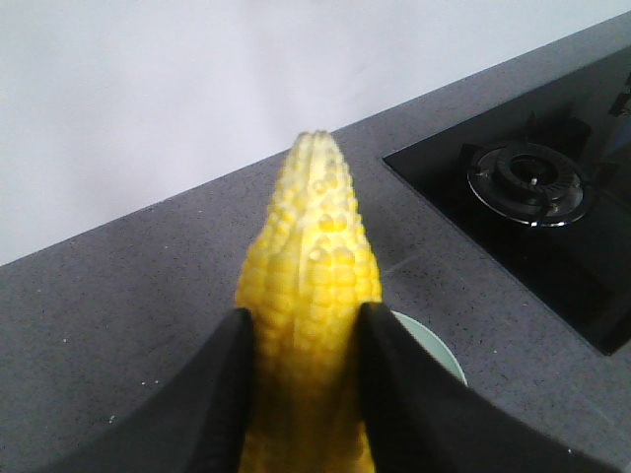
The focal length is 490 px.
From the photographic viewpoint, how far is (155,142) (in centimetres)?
64.3

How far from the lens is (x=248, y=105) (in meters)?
0.69

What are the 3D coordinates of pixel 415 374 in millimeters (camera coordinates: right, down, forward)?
(19, 27, 84)

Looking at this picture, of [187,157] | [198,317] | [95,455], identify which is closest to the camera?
[95,455]

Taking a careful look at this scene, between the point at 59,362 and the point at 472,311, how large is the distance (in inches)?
18.98

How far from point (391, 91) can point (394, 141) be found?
0.10 meters

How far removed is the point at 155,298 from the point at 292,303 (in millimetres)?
531

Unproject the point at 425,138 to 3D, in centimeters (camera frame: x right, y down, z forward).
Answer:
(20.2, -13.1, 81.2)

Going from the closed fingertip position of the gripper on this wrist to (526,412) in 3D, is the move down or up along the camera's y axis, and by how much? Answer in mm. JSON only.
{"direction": "down", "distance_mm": 175}

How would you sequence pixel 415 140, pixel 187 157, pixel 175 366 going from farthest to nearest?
pixel 415 140 → pixel 187 157 → pixel 175 366

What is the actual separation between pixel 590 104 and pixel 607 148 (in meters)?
0.12

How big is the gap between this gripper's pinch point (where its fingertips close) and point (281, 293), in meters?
0.02

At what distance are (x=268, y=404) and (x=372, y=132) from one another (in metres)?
0.75

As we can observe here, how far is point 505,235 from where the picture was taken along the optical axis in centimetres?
66.7

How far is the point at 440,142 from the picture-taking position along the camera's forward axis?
798mm

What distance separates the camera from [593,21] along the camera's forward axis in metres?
1.07

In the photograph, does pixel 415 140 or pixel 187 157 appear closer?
pixel 187 157

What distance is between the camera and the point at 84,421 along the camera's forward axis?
0.50 meters

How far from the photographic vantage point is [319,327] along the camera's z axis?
0.11 m

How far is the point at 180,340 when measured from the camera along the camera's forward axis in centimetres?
56.5

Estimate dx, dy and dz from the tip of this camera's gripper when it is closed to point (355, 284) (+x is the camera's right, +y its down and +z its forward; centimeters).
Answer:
(1.2, -1.4, -0.5)

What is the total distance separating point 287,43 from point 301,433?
621 mm

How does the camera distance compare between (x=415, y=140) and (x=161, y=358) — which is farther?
(x=415, y=140)

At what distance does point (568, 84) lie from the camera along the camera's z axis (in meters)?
0.91

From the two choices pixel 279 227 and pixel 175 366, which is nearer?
pixel 279 227

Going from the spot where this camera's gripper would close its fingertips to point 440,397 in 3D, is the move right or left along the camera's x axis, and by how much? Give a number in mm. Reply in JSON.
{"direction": "right", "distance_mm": 21}

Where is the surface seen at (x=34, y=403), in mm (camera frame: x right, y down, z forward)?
(-285, 197, 513)
